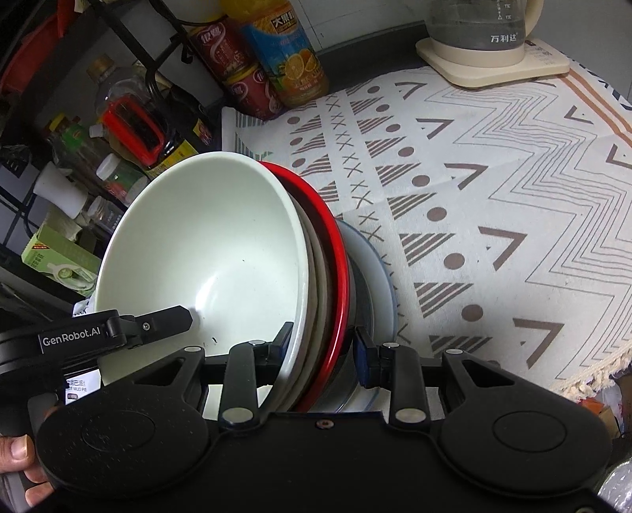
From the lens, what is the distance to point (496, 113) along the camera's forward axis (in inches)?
10.39

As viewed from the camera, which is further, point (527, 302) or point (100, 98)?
point (100, 98)

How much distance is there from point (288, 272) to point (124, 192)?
0.349m

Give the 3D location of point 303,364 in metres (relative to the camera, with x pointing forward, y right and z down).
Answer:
(0.100, -0.007, 0.036)

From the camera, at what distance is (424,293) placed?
0.715 feet

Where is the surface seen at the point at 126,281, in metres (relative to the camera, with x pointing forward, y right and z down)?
(0.155, -0.124, 0.012)

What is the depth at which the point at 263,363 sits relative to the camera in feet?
0.317

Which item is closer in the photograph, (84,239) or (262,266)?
(262,266)

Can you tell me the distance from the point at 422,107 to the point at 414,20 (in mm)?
219

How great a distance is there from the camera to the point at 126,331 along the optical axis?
133mm

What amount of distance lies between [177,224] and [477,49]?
0.373 meters

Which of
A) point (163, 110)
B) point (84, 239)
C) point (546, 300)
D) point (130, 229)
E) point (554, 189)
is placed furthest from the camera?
point (84, 239)

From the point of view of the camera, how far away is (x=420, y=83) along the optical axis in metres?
0.321

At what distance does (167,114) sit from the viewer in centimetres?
24.3

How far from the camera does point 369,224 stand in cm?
26.1

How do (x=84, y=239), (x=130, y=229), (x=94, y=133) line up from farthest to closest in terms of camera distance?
(x=84, y=239)
(x=94, y=133)
(x=130, y=229)

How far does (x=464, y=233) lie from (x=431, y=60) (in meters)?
0.272

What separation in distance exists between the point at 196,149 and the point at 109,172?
0.489 ft

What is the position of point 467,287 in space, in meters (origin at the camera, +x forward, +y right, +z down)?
(0.207, 0.109, 0.020)

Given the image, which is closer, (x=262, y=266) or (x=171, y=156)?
(x=262, y=266)

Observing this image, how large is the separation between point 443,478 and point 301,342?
0.066 meters

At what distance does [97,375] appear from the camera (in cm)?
30.0

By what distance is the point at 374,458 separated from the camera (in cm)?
4.6
